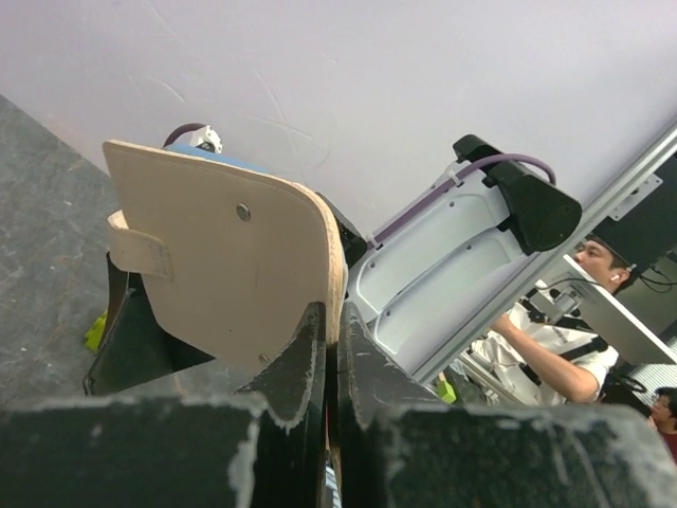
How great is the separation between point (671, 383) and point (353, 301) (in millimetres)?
4795

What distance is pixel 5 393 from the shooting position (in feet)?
1.115

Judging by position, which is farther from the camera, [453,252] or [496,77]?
[496,77]

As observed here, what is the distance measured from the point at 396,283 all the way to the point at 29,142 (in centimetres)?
55.1

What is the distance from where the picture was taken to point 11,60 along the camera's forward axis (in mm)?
700

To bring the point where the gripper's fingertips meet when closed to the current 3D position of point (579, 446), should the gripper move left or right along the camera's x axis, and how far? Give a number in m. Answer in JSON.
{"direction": "right", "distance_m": 0.018}

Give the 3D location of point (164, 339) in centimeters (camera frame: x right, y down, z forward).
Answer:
(-12.4, 6.1, 32.6)

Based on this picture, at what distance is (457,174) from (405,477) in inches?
16.91

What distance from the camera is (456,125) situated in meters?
0.737

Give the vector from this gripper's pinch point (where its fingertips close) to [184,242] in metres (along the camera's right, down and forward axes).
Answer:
(-0.063, -0.024, 0.044)

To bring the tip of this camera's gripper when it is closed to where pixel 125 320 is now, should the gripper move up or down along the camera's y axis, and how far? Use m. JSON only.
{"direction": "down", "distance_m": 0.024}

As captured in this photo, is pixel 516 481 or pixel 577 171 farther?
pixel 577 171

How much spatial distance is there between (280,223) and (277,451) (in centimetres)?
11.3

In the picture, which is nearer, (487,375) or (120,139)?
(120,139)

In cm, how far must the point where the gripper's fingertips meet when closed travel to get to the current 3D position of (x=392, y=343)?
35.8

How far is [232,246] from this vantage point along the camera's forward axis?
175 mm

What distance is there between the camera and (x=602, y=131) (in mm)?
744

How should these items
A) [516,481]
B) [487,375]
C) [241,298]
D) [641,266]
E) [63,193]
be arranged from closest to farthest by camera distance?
[516,481]
[241,298]
[63,193]
[641,266]
[487,375]

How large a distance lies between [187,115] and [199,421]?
30.18 inches

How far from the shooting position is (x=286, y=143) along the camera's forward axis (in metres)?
0.741

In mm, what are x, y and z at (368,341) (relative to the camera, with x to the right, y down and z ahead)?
(7, 20, 107)

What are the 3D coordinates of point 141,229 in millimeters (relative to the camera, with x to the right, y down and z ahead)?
(-89, -11, 207)

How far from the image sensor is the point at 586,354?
1217 mm

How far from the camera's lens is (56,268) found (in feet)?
1.576

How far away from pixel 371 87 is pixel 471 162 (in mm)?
332

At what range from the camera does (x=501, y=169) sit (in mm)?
413

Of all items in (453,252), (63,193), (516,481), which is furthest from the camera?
(63,193)
